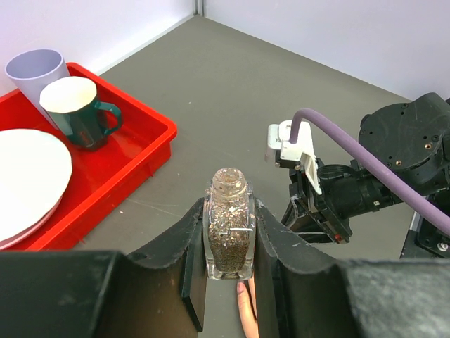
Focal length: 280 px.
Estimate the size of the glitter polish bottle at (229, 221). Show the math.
True span ≈ 4.6 cm
Edges: (229, 168), (229, 278)
Span in the image = 278 − 168 = 110 px
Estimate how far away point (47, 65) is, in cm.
47.6
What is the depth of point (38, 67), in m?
0.473
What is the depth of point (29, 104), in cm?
50.1
